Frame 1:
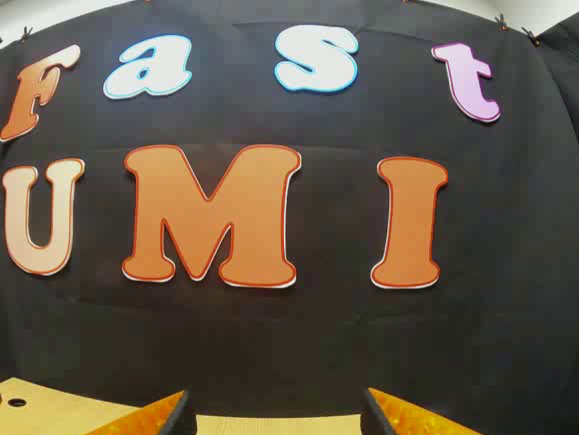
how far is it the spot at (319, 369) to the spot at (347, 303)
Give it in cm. ~18.0cm.
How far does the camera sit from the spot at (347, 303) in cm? ~62.6cm.
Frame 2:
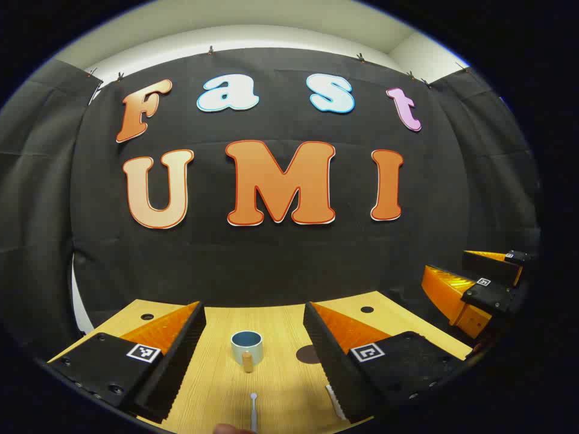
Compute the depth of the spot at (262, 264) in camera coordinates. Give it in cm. ~67.7cm.
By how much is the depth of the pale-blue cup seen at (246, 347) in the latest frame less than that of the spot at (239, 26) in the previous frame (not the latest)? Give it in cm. 31.5cm.
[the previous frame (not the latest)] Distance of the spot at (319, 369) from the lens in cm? ~61.8cm.
